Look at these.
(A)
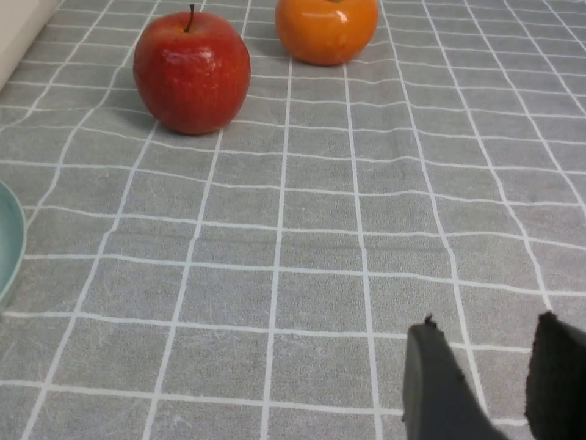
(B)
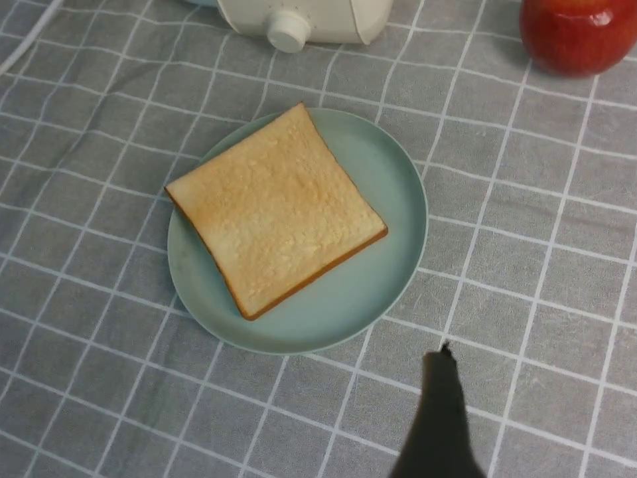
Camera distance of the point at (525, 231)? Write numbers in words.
Thirty-nine centimetres
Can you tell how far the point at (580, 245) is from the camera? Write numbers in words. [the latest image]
Thirty-eight centimetres
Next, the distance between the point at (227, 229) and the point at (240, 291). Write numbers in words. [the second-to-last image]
Five centimetres
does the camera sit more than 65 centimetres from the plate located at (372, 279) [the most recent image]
Nope
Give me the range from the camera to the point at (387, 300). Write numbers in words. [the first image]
Twenty-nine centimetres
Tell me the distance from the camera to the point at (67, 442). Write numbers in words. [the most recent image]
Forty-two centimetres
